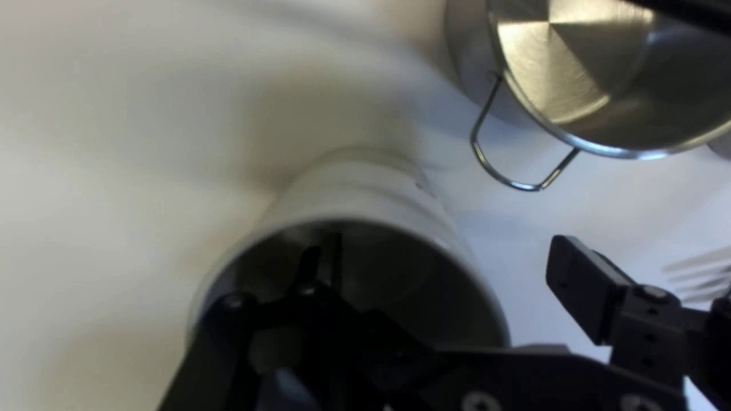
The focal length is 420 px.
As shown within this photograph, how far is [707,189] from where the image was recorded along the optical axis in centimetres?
20.4

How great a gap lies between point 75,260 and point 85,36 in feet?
0.34

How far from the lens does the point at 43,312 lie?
211mm

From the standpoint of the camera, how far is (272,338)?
0.361 ft

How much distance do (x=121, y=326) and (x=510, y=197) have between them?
205 mm

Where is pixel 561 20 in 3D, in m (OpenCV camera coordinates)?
(0.085, -0.082, 0.184)

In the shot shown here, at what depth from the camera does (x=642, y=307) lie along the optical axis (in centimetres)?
11.2

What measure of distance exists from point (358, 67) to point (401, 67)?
0.76 inches

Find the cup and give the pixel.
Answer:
[365, 194]

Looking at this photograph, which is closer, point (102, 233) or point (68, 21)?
point (68, 21)

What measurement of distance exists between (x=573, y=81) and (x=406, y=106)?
76 mm

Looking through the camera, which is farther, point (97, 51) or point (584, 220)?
point (584, 220)

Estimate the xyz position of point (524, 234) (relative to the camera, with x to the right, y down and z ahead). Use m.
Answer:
(0.078, 0.013, 0.207)

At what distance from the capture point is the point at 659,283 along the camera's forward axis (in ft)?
0.70

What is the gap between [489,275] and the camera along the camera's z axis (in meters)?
0.21

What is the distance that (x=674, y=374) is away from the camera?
0.276 feet

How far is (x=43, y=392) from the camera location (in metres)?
0.22

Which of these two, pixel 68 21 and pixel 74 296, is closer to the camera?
pixel 68 21
